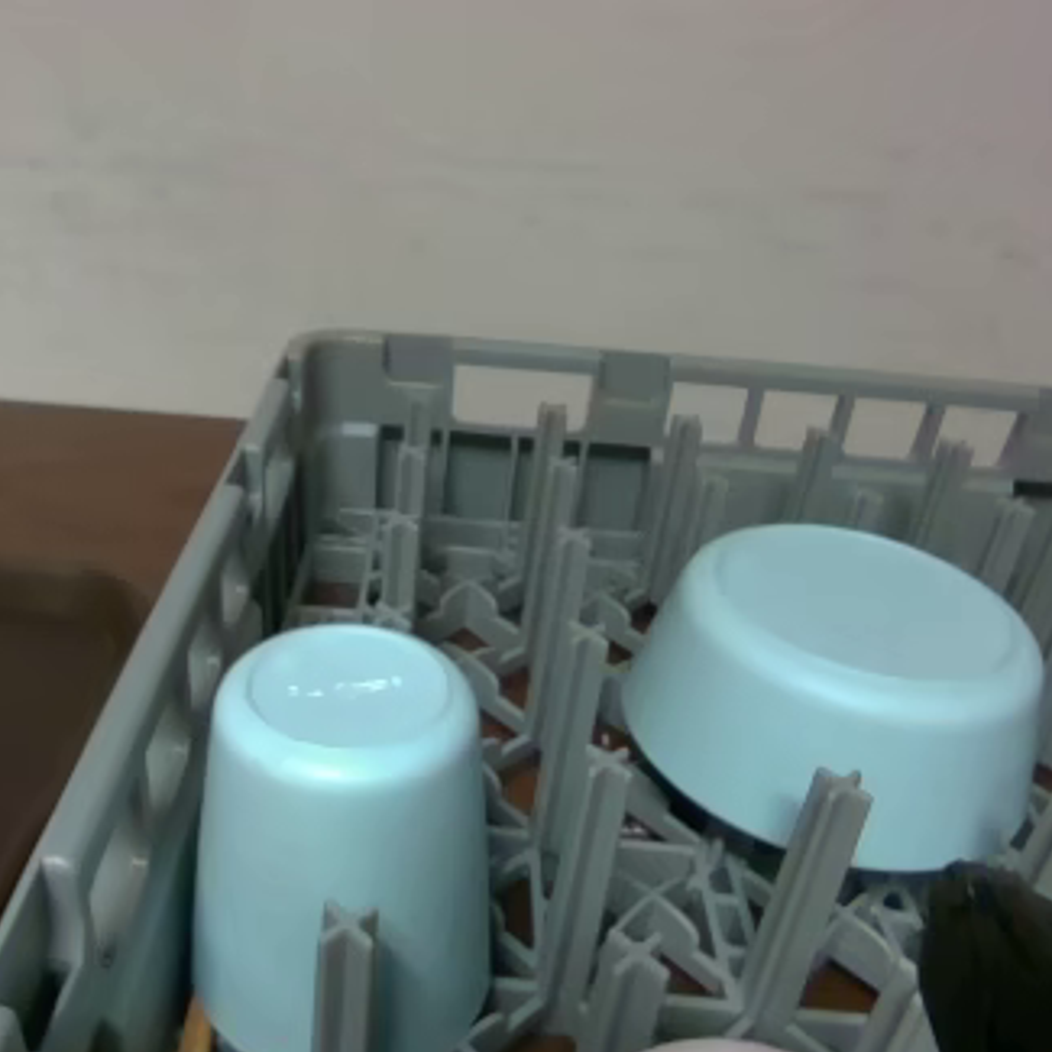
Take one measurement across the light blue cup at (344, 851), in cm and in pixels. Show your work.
True size: about 6.3 cm
Edge pixels: (199, 851), (483, 851)
Apparent size = 483 - 199 = 284 px
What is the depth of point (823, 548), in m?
0.323
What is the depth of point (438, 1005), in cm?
23.9
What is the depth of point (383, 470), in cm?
48.4
